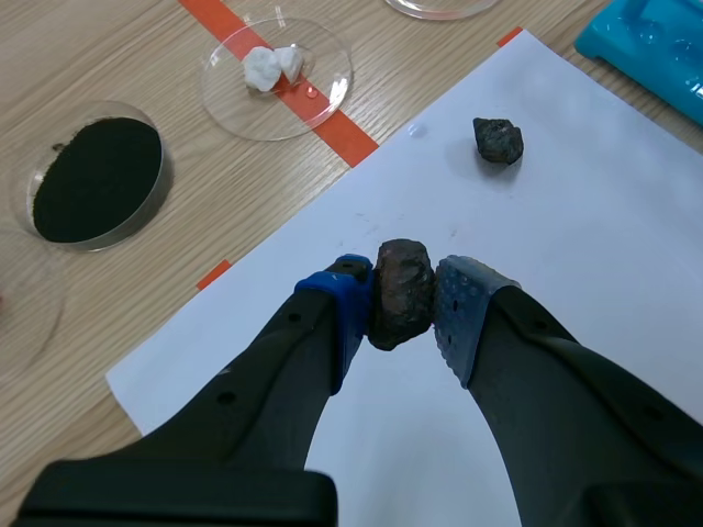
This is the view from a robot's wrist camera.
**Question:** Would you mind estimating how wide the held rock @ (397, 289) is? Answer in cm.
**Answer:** 1.8 centimeters

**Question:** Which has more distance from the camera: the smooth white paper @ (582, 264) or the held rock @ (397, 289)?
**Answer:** The smooth white paper

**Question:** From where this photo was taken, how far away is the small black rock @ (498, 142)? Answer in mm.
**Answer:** 212 millimeters

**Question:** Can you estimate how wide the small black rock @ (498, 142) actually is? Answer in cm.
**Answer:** 2.5 centimeters

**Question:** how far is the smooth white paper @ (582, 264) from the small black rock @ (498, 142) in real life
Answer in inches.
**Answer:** 2.8 inches

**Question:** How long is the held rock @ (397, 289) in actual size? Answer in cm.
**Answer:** 3.1 centimeters

